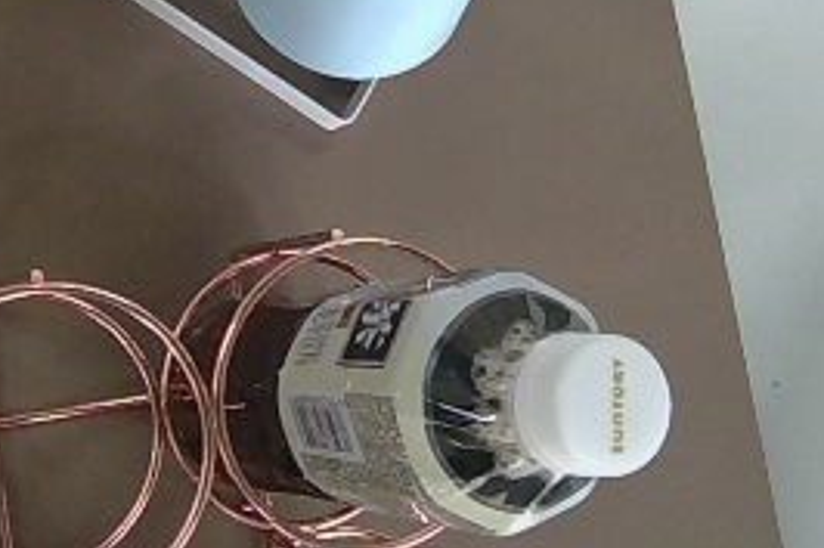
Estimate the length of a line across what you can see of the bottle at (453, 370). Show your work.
Actual size ≈ 5.6 cm
Opposite edges: (424, 511), (474, 275)
Apparent size = √((474 − 424)² + (511 − 275)²) = 241 px
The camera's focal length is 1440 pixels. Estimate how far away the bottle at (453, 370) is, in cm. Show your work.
Depth = focal length × actual size / apparent size = 1440 × 5.6 / 241 = 33.5 cm
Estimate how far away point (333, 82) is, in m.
0.515
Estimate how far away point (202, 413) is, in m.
0.378
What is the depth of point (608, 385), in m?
0.299
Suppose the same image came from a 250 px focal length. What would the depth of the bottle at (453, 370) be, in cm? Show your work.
Depth = focal length × actual size / apparent size = 250 × 5.6 / 241 = 5.8 cm
